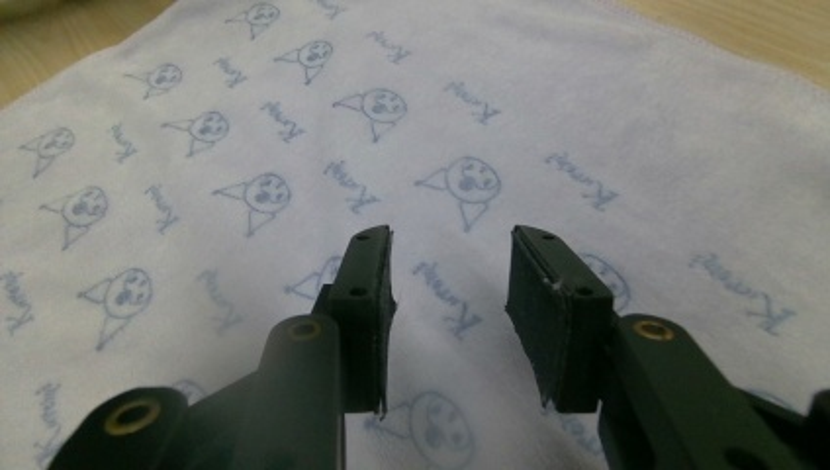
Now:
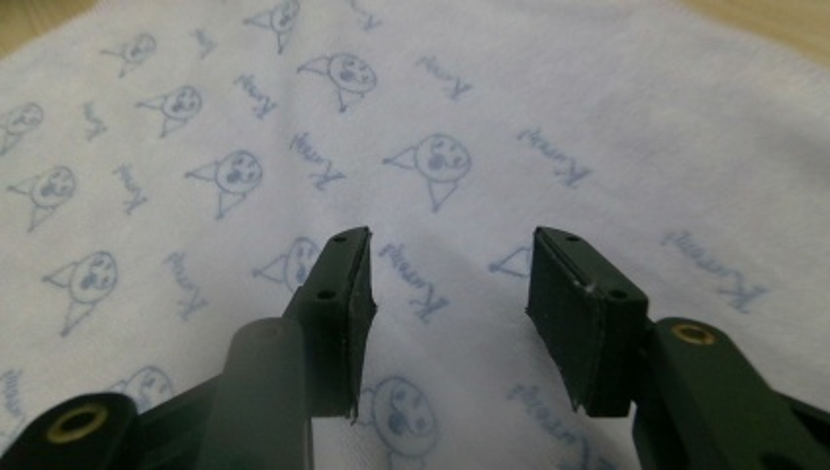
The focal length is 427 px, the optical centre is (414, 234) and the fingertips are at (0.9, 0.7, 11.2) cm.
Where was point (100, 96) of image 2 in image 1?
[128, 120]
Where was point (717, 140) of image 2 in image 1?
[740, 166]
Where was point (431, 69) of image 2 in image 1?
[460, 94]
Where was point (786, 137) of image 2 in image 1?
[808, 164]
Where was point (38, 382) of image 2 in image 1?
[75, 395]
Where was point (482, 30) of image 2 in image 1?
[508, 58]
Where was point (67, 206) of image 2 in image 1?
[100, 225]
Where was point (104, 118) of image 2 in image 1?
[133, 141]
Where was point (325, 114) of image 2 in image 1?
[360, 144]
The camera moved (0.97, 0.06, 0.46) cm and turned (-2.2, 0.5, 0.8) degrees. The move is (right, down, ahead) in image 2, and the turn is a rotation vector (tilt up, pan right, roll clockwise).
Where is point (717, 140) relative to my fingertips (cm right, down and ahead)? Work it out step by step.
Same point in image 1: (740, 166)
Lens distortion: small, but the shift is too small to rely on once the turn is undone
Depth by eye ≈ 13.4 cm
Right of the camera = (x - centre x) · depth / focal length = (717 - 414) · 13.4 / 427 = 9.5 cm
Down from the camera = (y - centre y) · depth / focal length = (140 - 234) · 13.4 / 427 = -2.9 cm
From the fingertips = (right, down, depth) - fingertips = (9.5, -2.9, 13.4) - (0.9, 0.7, 11.2) = (8.6, -3.6, 2.2) cm
Would closing now pinch that exact spot? no
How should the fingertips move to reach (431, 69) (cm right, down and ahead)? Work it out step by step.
Same point in image 1: (460, 94)
Lens distortion: small
Without the rotation = (460, 94) rotated by (2.2, -0.5, -0.8) degrees = (455, 75)
Shift in x = 455 - 431 = 24 px
Pixels from centre = 455 - 414 = 41 px
Depth = (focal length · move right - pixels from centre · move ahead) / shift = (427 · 0.97 - 41 · 0.46) / 24 = (414.19 - 18.86) / 24 = 395.33 / 24 = 16.5 cm
Right of the camera = (x - centre x) · depth / focal length = (431 - 414) · 16.5 / 427 = 0.7 cm
Down from the camera = (y - centre y) · depth / focal length = (69 - 234) · 16.5 / 427 = -6.4 cm
From the fingertips = (right, down, depth) - fingertips = (0.7, -6.4, 16.5) - (0.9, 0.7, 11.2) = (-0.2, -7.1, 5.3) cm
Would closing now pinch that exact spot? no
